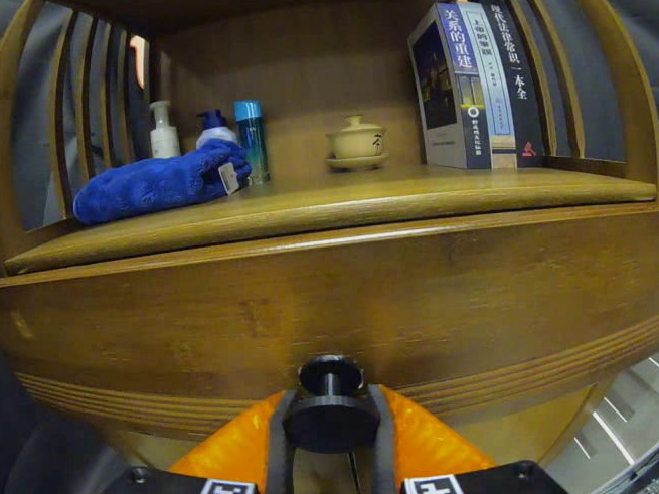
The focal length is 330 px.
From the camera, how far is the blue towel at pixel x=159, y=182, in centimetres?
28.6

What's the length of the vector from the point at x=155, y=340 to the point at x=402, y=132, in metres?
0.521

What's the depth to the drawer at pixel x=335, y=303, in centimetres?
14.1

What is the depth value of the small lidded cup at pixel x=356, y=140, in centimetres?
43.6

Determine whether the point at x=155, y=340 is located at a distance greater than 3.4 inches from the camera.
Yes

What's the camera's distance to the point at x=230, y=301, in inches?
5.5

